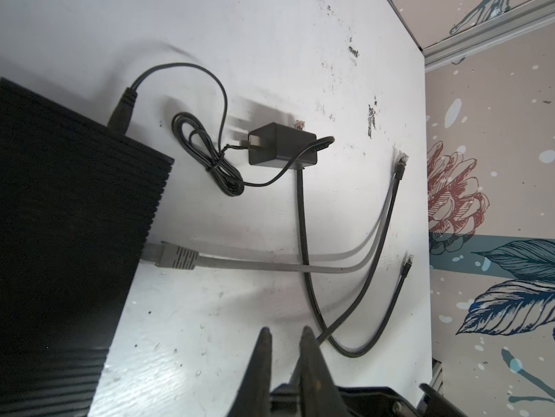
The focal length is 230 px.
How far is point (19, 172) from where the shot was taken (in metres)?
0.091

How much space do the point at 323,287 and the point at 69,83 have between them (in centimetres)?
25.4

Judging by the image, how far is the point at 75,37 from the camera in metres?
0.122

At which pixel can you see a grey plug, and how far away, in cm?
[176,258], 13.8 cm

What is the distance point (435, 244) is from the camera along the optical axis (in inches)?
23.13

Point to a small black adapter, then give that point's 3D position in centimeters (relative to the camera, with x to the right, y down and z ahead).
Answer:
(281, 148), at (0.3, -4.2, 17.1)

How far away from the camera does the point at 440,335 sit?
57.8 centimetres

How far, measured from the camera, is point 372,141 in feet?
1.143

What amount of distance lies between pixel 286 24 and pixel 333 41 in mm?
87

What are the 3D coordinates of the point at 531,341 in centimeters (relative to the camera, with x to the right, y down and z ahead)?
(51.3, 24.9, 46.0)

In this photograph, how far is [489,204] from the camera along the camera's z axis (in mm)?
508

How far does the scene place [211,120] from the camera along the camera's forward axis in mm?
173

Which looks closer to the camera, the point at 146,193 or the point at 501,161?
the point at 146,193

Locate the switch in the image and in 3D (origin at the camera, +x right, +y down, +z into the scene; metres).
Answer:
(43, 216), at (-0.092, 0.003, 0.095)

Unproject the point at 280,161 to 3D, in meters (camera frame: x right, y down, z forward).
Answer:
(0.003, -0.034, 0.180)

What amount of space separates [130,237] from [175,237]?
0.039 meters

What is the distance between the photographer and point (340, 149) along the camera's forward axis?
290 mm

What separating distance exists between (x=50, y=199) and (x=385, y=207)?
0.389 meters

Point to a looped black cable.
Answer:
(349, 352)

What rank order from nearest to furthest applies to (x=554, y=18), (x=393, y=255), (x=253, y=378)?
(x=253, y=378), (x=393, y=255), (x=554, y=18)

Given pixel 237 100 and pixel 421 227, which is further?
pixel 421 227
